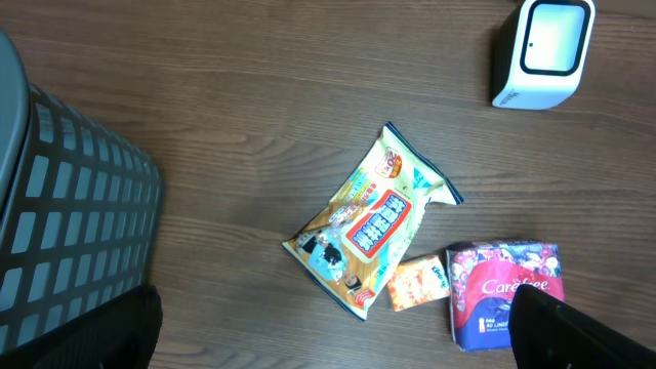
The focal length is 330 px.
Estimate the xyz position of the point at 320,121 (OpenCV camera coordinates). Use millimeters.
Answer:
(-13, -88, 461)

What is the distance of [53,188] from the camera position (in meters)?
0.231

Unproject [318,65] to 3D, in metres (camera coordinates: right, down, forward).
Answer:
(-0.016, -0.169, 0.468)

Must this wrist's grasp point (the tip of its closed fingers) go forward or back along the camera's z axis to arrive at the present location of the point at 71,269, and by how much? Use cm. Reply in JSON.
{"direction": "forward", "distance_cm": 17.1}

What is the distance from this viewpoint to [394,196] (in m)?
0.414

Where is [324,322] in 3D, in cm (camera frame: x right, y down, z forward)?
(-0.7, 18.0, 43.5)

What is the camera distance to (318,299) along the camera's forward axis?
0.438 metres

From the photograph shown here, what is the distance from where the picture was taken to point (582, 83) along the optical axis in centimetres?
47.2

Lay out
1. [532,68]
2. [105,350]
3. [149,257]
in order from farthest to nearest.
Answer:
[149,257] > [532,68] > [105,350]

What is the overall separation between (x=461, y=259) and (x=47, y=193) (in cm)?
39.8

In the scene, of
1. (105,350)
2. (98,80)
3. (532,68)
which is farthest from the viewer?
(98,80)

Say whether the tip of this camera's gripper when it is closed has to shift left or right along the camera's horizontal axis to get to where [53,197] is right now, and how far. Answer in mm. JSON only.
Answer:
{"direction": "left", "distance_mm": 194}

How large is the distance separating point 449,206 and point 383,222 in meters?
0.107

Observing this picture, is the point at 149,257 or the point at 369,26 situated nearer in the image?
the point at 149,257

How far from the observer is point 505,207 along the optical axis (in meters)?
0.454

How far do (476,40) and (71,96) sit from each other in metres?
0.577

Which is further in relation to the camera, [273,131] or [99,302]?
[273,131]

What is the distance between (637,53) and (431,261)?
0.432 m

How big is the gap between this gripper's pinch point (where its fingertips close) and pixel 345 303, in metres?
0.328

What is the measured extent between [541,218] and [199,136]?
0.483 m

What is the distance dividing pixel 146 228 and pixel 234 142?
153mm

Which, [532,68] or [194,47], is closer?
[532,68]

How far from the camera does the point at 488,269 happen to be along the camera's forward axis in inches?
15.39

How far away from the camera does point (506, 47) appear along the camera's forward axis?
1.405 feet

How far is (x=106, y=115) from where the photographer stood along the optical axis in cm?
45.7

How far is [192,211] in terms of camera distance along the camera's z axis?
0.446 meters

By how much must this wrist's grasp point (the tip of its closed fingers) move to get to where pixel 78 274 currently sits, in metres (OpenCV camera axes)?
(-0.210, 0.041, 0.182)
